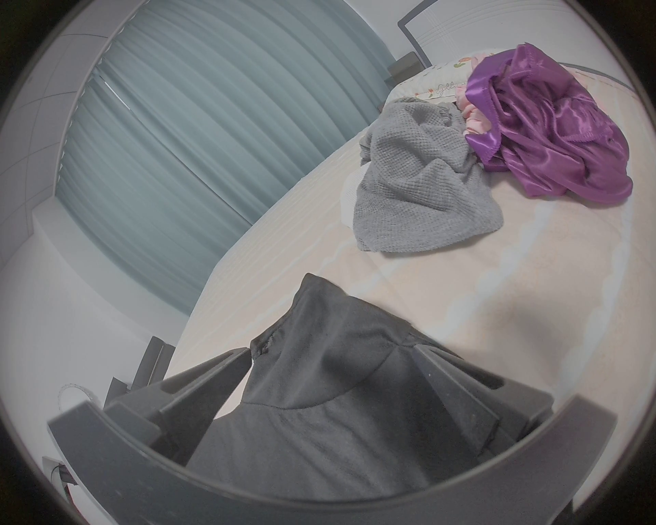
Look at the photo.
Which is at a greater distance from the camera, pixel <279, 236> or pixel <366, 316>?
pixel <279, 236>
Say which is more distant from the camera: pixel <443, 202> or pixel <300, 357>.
pixel <300, 357>
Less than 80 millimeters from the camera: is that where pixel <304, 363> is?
no
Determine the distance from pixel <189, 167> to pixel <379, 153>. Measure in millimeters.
about 1561 millimeters
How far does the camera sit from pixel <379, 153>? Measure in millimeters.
about 142 millimeters
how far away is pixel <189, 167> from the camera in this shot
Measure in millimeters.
about 1043 millimeters
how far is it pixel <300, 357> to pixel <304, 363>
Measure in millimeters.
about 9 millimeters
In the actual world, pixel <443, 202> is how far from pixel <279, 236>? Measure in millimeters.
about 418 millimeters
